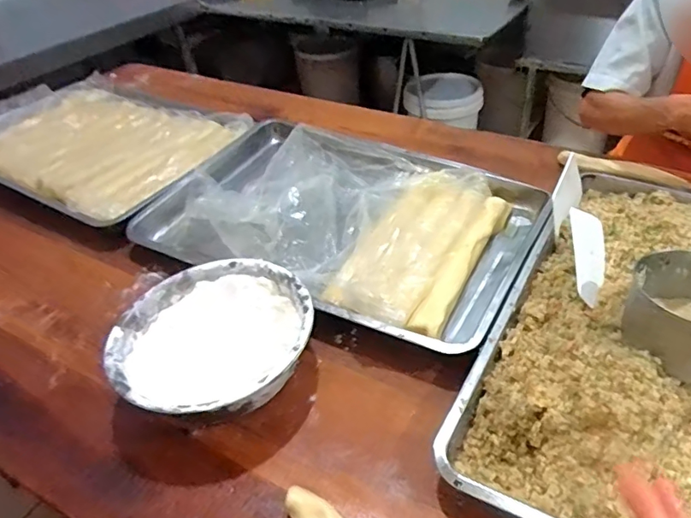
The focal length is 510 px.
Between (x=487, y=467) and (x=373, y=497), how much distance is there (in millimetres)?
118

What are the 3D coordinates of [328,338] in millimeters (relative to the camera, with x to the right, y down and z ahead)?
(-20, 104, 674)

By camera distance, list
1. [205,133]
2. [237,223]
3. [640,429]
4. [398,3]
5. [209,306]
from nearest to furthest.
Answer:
[640,429] < [209,306] < [237,223] < [205,133] < [398,3]

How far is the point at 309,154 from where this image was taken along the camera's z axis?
0.984 meters

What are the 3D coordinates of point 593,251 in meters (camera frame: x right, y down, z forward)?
(0.318, -0.009, 0.630)

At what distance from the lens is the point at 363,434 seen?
0.566 m

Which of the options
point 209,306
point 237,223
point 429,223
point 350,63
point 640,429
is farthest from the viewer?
point 350,63

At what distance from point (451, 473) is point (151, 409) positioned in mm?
303

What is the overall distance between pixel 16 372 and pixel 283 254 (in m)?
0.368

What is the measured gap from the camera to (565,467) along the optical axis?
0.478 meters

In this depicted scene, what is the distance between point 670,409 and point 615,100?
0.541 metres

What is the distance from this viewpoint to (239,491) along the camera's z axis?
0.539 m

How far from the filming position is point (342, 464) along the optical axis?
21.51 inches

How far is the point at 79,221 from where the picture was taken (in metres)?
0.909

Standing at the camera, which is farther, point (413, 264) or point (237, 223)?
point (237, 223)

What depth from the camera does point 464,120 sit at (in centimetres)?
196.4

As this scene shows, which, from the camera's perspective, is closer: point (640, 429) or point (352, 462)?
point (640, 429)

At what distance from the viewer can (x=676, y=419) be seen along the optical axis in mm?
479

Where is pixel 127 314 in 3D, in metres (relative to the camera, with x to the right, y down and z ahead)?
(-0.259, 0.067, 0.647)

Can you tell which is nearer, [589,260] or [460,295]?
[589,260]

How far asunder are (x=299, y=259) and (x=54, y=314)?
362 mm

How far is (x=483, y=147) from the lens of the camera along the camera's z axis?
1029 mm

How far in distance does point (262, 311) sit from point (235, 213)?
0.265 meters
